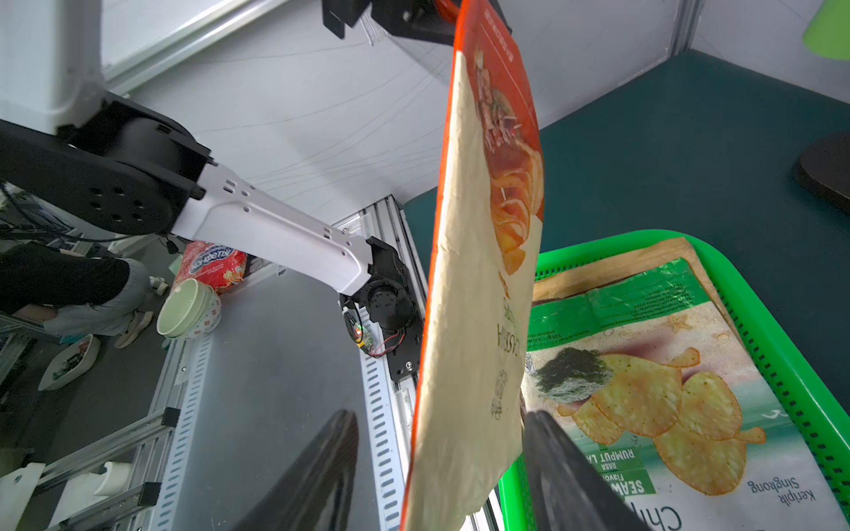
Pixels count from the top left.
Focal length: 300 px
**Quick one: is the gripper right or left of the green-white seaweed Cassava Chips bag at pixel (x=667, y=367) in the frame?**
left

**Considering only the image, should the basket at pixel (x=621, y=241) be slid left or right to align with the gripper?**
left

**To get to the basket at pixel (x=621, y=241), what vertical direction in the photo does the green-white seaweed Cassava Chips bag at pixel (x=667, y=367) need to move in?**
up

**Is it true that advancing the gripper 600 mm would make its fingertips overshoot the basket at pixel (x=621, y=241)? Answer yes or no.**
yes

